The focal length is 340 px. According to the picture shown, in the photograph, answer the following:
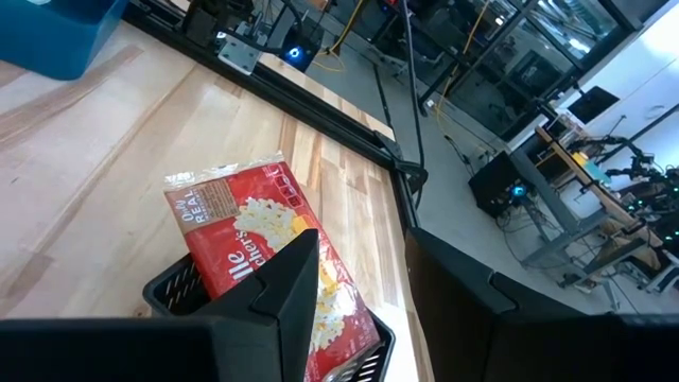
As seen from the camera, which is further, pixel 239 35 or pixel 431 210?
pixel 431 210

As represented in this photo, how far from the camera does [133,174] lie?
30.0 centimetres

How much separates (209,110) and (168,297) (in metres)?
0.281

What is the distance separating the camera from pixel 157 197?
0.979ft

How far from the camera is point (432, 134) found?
416.2 centimetres

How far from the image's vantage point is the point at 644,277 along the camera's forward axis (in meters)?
3.444

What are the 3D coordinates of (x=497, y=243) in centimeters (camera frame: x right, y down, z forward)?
(139.4, 47.0, 302.6)

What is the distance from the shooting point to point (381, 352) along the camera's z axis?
26.2 cm

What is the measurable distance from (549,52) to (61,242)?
4935 millimetres

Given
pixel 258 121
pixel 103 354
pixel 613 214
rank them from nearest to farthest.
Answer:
pixel 103 354 < pixel 258 121 < pixel 613 214

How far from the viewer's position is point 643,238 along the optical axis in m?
2.665

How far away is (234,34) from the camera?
0.481m

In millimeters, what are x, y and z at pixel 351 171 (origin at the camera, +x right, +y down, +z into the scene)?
(20, -29, 534)

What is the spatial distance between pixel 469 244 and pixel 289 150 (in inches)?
98.85

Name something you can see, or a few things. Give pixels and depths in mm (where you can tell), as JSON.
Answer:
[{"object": "red popcorn bag", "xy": [265, 244], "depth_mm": 236}, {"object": "black wire basket", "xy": [174, 287]}]

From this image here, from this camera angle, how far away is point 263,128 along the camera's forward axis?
1.545ft

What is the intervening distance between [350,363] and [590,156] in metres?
3.894

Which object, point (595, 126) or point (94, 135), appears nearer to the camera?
point (94, 135)
